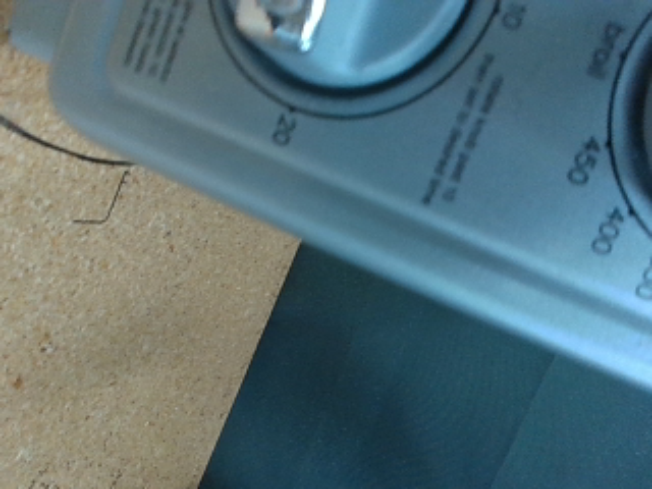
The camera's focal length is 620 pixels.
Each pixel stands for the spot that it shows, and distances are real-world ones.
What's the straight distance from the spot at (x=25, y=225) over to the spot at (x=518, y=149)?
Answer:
18.3 centimetres
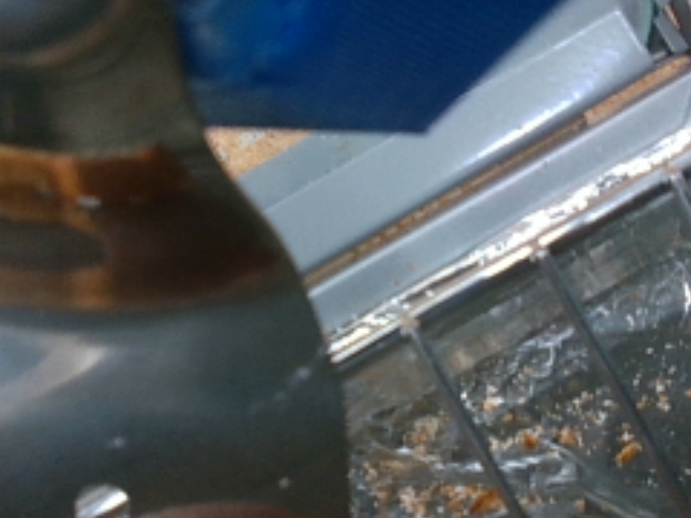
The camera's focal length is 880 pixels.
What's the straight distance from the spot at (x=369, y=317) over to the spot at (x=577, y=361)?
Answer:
4.6 centimetres
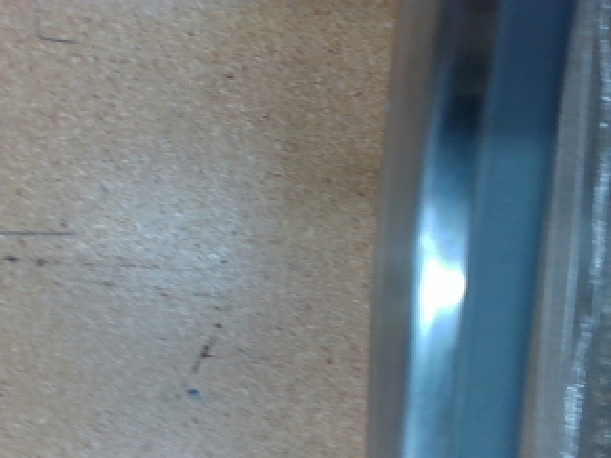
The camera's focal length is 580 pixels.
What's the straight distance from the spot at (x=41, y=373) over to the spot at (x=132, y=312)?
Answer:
5.1 centimetres
